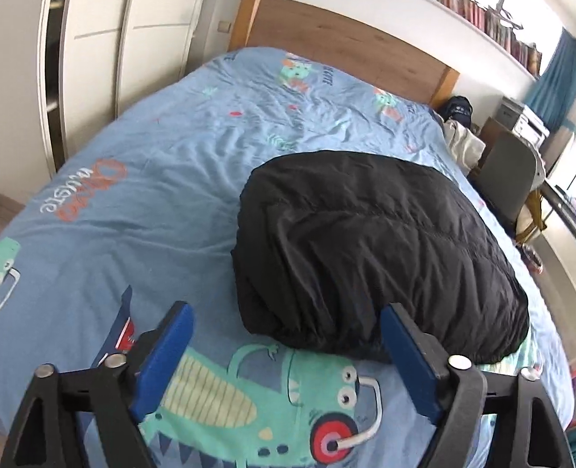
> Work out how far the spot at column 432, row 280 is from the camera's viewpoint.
about 11.6 inches
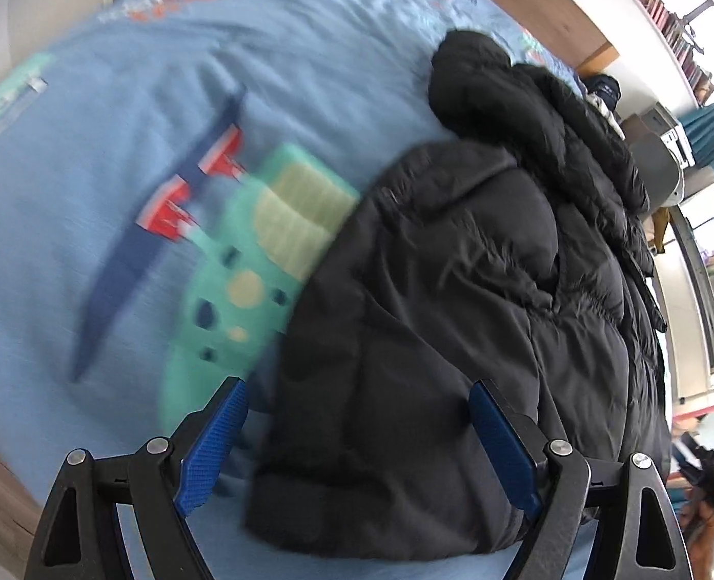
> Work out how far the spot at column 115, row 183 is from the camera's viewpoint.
about 5.7 inches
